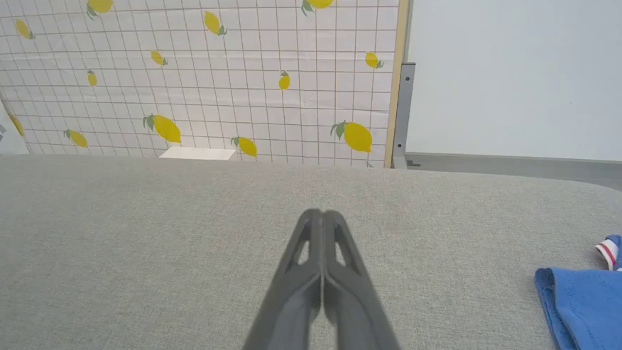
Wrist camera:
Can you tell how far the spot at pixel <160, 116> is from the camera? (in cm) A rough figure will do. 98 cm.
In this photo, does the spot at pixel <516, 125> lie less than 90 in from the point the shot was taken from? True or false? True.
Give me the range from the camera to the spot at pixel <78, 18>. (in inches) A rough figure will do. 35 in.
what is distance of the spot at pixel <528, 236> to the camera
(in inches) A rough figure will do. 14 in.
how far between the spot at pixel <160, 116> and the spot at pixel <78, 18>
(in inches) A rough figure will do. 12 in.
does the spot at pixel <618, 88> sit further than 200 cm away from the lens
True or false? False.
